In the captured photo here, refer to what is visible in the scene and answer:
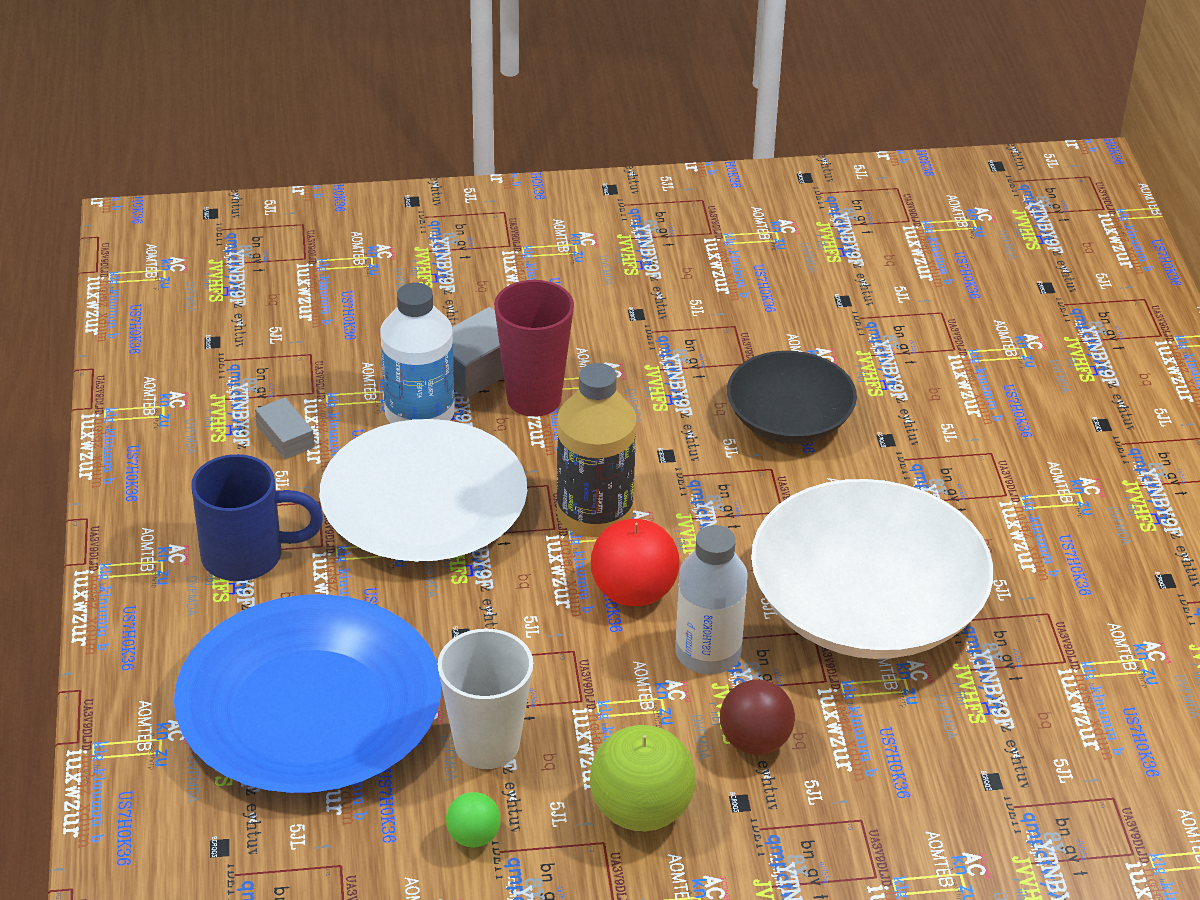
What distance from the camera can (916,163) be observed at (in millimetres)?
2458

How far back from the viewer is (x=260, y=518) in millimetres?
1982

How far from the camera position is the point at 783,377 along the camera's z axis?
7.196 feet

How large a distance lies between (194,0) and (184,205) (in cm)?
159.0

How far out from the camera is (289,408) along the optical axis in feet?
7.028

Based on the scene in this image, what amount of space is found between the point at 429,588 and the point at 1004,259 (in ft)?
2.236

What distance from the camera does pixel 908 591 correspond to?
2015 millimetres

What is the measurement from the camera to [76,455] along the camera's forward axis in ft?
6.969

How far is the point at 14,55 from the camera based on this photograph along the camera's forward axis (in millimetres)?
3767

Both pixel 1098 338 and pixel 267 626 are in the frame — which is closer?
pixel 267 626

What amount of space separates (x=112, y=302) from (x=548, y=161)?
1392 mm

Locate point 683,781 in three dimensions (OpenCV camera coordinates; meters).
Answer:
(0.060, 0.239, 1.800)

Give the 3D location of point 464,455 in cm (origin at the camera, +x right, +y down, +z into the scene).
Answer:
(-11.5, 0.5, 211.7)

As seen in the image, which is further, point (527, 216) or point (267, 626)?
point (527, 216)

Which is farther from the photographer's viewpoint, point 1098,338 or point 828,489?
point 1098,338

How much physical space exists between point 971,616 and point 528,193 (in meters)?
0.708

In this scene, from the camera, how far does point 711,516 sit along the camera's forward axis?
208.2cm
